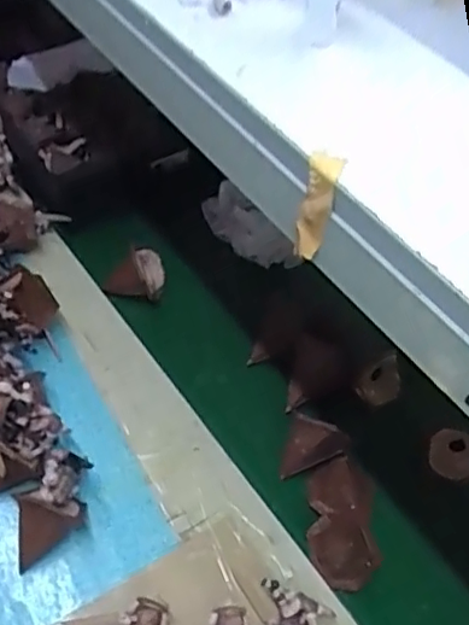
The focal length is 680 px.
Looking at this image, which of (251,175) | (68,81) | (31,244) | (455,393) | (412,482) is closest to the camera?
(455,393)

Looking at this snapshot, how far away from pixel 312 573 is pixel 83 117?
69.3cm

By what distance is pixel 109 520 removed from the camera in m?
0.61

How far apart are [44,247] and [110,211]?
3.63 inches

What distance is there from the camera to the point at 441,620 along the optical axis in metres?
0.58

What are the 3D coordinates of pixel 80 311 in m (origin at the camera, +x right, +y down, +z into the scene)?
(-0.178, 0.000, 0.787)

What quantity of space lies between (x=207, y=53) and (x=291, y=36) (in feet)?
0.18

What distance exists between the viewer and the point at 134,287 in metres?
0.78

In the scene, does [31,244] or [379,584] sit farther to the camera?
[31,244]

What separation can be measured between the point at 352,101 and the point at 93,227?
1.523 ft

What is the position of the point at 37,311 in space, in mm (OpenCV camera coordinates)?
(-200, 0, 690)

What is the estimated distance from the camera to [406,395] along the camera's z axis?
28.55 inches

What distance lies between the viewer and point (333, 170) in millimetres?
363

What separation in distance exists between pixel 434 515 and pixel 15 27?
894mm

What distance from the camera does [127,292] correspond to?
2.550ft

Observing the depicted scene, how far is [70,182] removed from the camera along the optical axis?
812 millimetres

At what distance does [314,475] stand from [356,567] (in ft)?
0.31

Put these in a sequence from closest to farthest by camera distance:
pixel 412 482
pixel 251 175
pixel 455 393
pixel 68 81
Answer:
1. pixel 455 393
2. pixel 251 175
3. pixel 412 482
4. pixel 68 81

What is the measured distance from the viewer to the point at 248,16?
0.46m

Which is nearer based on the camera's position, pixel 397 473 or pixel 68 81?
pixel 397 473

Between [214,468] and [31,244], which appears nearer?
[214,468]

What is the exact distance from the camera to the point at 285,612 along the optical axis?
0.54 meters

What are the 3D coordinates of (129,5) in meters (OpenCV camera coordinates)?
(-0.068, -0.196, 0.459)
